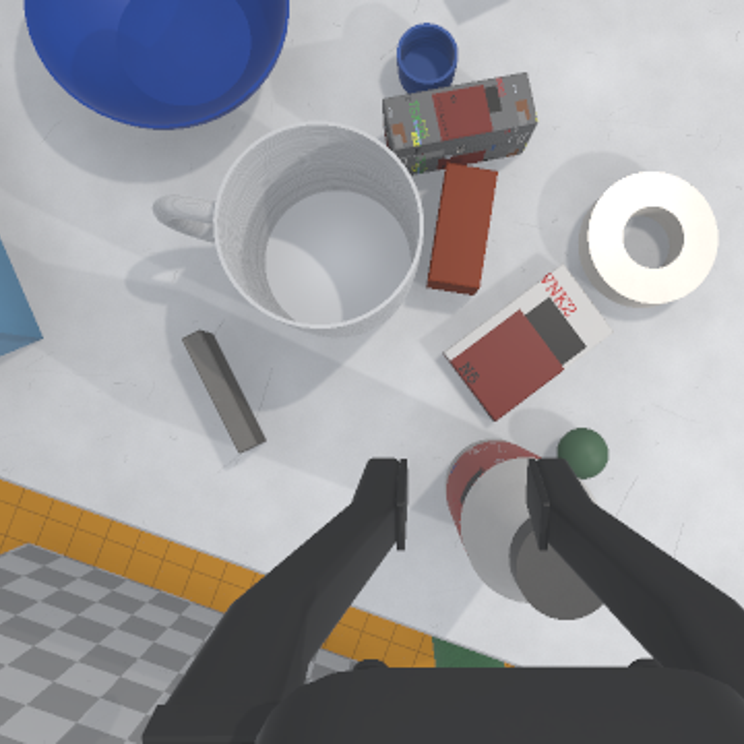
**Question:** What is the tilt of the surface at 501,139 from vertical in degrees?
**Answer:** Approx. 1°.

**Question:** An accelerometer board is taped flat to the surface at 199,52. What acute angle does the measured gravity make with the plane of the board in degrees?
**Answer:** Approx. 90°.

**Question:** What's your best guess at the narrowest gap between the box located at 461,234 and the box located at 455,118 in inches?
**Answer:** Approx. 0.2 in.

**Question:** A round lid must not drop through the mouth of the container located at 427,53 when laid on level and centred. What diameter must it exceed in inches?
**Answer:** Approx. 1.1 in.

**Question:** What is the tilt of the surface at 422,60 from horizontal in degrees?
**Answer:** Approx. 1°.

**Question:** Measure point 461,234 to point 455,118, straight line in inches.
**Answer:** Approx. 2.1 in.

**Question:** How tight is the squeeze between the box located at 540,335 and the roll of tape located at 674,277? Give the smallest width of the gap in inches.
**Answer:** Approx. 0.3 in.

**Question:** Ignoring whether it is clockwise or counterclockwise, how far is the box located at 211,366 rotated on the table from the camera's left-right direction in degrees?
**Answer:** Approx. 64°.

